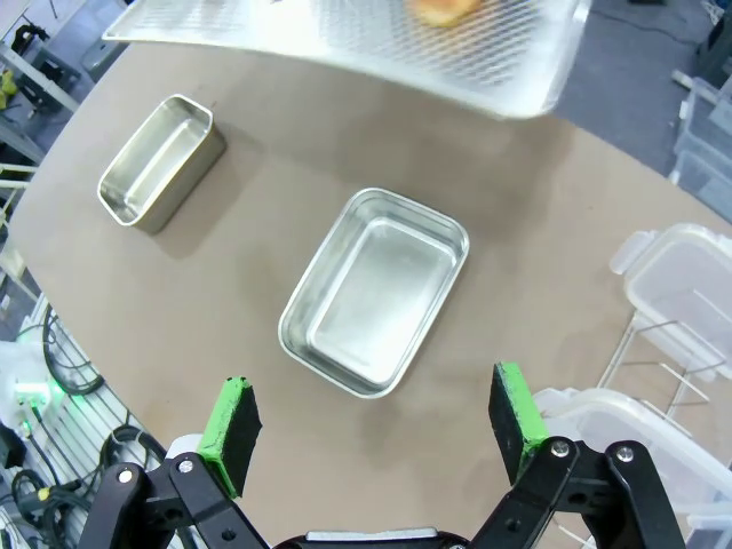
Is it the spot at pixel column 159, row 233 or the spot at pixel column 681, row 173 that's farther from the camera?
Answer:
The spot at pixel column 681, row 173
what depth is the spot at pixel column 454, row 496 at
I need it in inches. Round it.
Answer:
15 inches
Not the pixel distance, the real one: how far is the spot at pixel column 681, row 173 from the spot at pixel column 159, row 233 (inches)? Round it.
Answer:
62 inches
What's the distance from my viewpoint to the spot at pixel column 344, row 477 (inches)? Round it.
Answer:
16 inches
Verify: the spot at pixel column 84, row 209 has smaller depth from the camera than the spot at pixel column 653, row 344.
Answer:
No
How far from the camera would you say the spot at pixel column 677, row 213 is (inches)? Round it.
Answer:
15 inches
